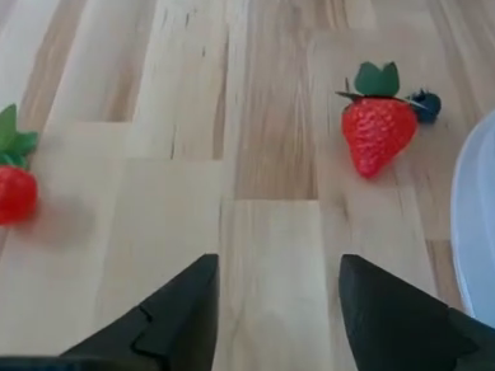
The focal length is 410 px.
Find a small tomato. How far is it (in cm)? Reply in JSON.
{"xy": [1, 191], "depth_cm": 16.4}
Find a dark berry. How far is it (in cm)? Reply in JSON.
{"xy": [424, 103], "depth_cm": 19.8}
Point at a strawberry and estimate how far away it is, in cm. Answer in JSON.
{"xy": [374, 132], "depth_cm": 17.4}
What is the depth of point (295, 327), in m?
0.155
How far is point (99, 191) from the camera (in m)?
0.185
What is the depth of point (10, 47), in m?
0.233
